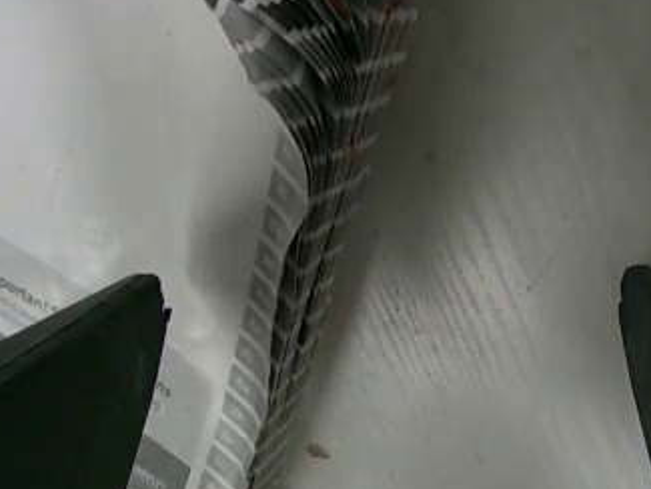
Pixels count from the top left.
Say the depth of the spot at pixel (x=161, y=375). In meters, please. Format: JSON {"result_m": 0.180}
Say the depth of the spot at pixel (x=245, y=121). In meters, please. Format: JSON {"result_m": 0.157}
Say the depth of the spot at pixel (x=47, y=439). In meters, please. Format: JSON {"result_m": 0.110}
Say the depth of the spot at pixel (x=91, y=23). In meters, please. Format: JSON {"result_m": 0.167}
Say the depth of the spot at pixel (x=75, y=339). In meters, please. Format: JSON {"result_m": 0.117}
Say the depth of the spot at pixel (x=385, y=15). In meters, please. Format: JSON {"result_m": 0.118}
